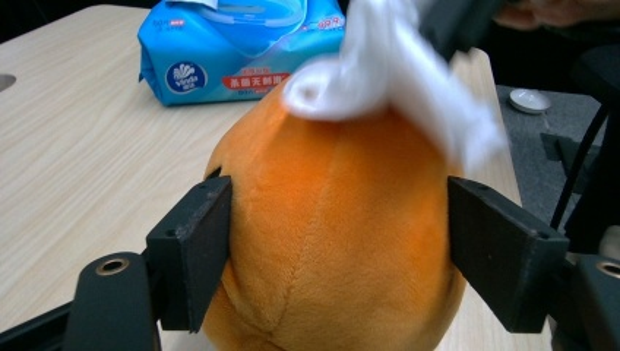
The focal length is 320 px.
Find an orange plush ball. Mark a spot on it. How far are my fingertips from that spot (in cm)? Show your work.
Where the fingertips would meet: at (336, 196), depth ≈ 11.4 cm
Orange plush ball: at (342, 281), depth ≈ 7.7 cm
Forward = object depth - fingertip depth = 7.7 - 11.4 = -3.7 cm
Right of the fingertips ≈ -0.2 cm
Down from the fingertips ≈ 1.8 cm
Straight-line distance = √(forward² + right² + down²) = √((-3.7)² + (-0.2)² + 1.8²) = 4.1 cm
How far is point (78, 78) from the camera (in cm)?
34.4
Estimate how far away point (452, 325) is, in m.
0.166
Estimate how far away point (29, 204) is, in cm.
22.2
